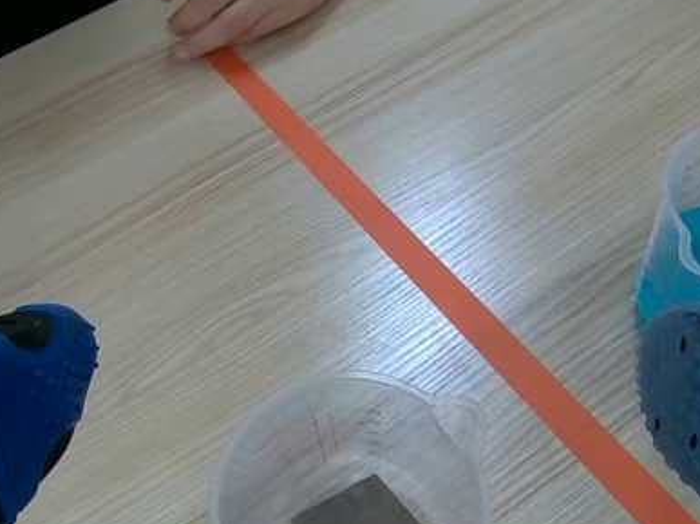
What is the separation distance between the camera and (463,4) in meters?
0.510

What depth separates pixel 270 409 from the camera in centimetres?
25.5

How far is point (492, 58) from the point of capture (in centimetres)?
47.6

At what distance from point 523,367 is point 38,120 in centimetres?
35.8

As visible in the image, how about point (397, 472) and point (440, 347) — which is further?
point (440, 347)

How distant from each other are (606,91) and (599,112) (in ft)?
0.065

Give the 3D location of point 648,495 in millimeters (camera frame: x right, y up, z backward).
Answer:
(129, -101, -308)

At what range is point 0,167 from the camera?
1.500 feet

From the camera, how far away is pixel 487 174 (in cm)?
42.0

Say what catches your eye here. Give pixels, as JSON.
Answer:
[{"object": "clear beaker", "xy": [270, 472]}]

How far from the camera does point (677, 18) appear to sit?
48.2 cm

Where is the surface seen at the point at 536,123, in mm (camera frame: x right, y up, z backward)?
(111, 83, -440)

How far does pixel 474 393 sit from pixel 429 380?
2.2 cm

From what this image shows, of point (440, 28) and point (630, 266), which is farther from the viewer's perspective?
point (440, 28)

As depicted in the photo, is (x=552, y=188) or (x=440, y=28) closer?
(x=552, y=188)

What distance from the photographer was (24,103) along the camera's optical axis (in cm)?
49.0

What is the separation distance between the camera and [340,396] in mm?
259

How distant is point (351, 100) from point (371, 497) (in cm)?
27.0
